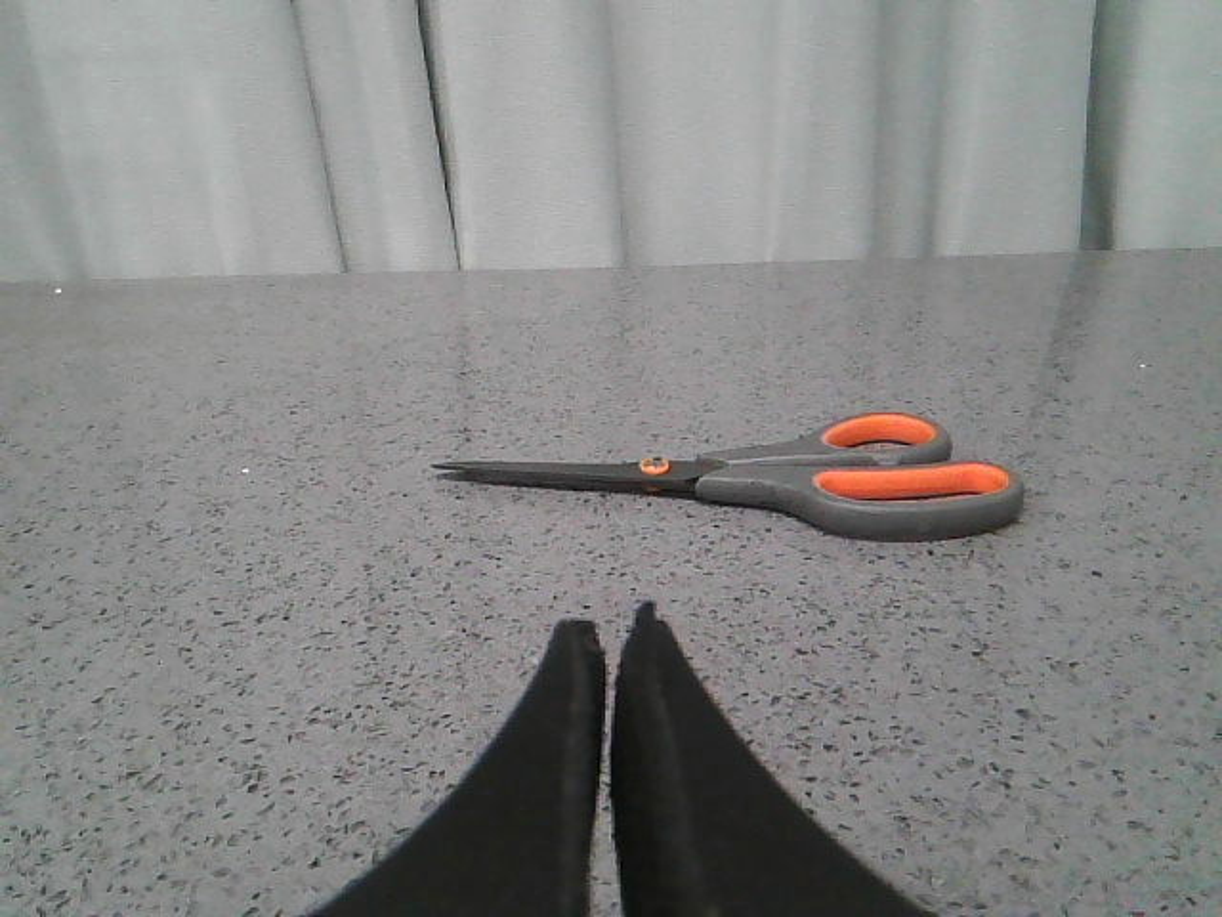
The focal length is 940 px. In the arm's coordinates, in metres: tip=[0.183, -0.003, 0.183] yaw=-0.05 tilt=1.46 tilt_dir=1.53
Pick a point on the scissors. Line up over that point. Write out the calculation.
Scissors: at (802, 476)
Spot straight below the gripper: below the picture
Gap right in the picture ~ 0.068 m
Gap up in the picture ~ 0.188 m
Picture right, in the arm's axes = (cos(yaw), sin(yaw)) = (cos(-0.05), sin(-0.05)) = (0.999, -0.050)
Picture up, in the arm's axes = (-sin(yaw), cos(yaw)) = (0.050, 0.999)
Move = gap right * picture right + gap up * picture up = 0.068 * (0.999, -0.050) + 0.188 * (0.050, 0.999) = (0.077, 0.184) m
Goal = tip + move = (0.183, -0.003) + (0.077, 0.184) = (0.260, 0.181) m
Length of the move = sqrt(0.077**2 + 0.184**2) = 0.199 m
Lined up already (within 0.02 m)? 0.199 >= 0.02, so no
